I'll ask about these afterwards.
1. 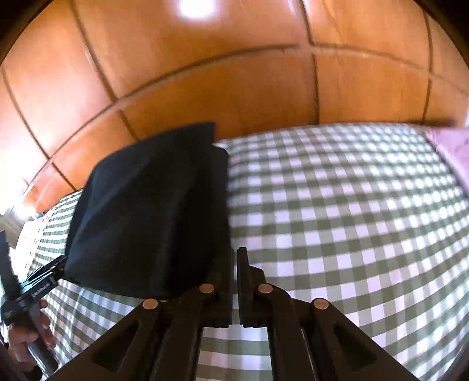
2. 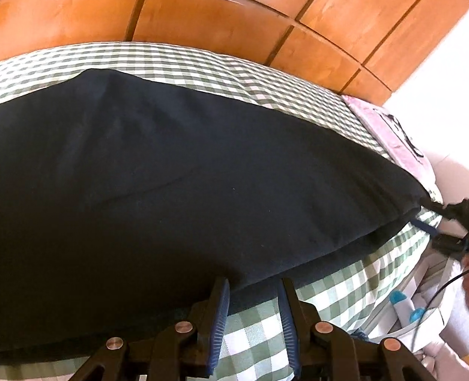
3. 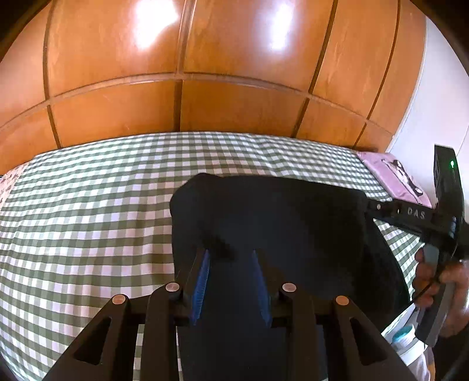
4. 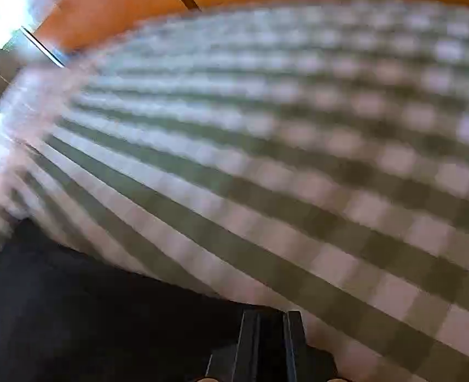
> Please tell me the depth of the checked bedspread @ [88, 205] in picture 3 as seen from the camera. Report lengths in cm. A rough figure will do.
Around 23 cm
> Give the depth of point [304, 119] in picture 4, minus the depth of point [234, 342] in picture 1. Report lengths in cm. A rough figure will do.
10 cm
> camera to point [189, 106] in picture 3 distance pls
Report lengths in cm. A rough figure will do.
Around 42 cm
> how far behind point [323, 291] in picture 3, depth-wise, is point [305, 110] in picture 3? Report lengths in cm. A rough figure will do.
Around 33 cm
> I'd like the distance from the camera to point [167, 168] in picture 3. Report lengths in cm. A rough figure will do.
Around 32 cm
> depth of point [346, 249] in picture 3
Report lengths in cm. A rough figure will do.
Around 22 cm
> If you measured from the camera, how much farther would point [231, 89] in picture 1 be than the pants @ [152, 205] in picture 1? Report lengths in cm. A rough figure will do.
Around 11 cm
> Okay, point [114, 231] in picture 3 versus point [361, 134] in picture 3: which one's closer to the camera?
Point [114, 231] in picture 3
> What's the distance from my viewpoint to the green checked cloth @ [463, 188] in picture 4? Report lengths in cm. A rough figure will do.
Around 14 cm
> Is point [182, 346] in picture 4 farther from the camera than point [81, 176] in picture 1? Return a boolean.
False
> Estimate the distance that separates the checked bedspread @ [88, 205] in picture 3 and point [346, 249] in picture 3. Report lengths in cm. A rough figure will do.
Around 41 cm
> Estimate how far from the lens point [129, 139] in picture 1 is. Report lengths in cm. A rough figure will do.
Around 36 cm
